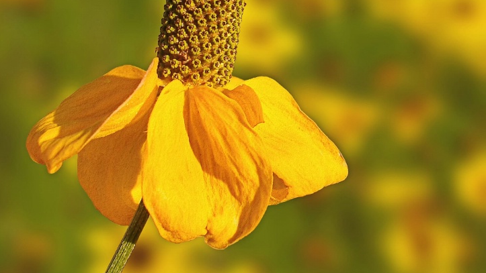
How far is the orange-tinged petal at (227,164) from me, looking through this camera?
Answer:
About 16.4 centimetres.
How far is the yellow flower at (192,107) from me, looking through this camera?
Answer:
About 16.9 centimetres.
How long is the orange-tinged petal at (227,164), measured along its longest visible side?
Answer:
About 1.9 centimetres.
